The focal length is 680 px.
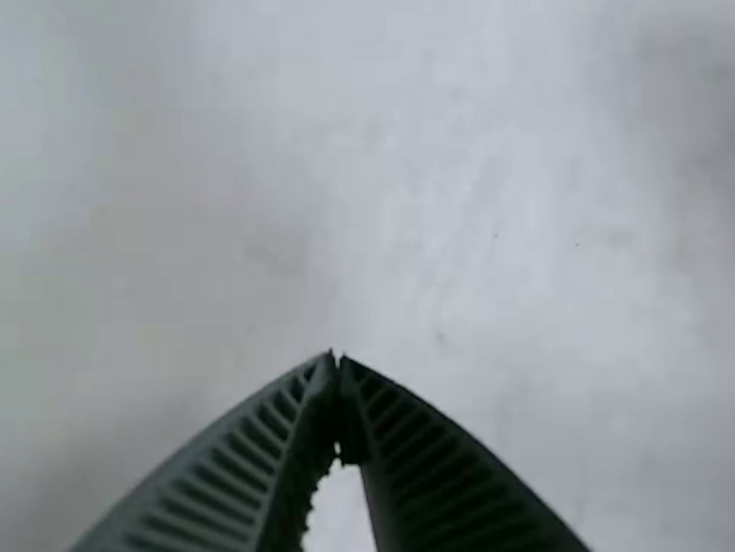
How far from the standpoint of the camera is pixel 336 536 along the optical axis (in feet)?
0.529

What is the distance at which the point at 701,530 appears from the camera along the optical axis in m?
0.157

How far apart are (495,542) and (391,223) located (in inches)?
3.45

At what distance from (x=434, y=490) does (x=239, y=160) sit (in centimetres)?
9.8

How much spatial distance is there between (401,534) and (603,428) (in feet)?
0.267

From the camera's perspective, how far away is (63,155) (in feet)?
0.553

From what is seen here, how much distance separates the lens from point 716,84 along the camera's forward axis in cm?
15.8

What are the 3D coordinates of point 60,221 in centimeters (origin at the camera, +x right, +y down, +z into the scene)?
(-7.7, -1.4, 16.8)

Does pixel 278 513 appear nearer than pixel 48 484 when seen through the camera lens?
Yes

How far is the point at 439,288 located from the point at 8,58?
0.405ft

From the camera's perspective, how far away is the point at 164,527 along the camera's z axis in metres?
0.091

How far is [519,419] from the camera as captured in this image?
0.524ft

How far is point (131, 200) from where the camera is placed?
0.549ft

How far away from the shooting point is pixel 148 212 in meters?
0.167

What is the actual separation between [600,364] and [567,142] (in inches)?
2.06

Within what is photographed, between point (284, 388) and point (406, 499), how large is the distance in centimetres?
3.1

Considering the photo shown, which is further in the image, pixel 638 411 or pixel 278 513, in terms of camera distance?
pixel 638 411

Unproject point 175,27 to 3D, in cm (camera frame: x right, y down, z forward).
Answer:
(-4.8, -6.2, 16.7)

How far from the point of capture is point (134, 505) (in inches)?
3.70

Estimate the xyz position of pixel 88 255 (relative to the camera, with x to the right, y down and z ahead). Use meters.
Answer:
(-0.069, -0.005, 0.168)
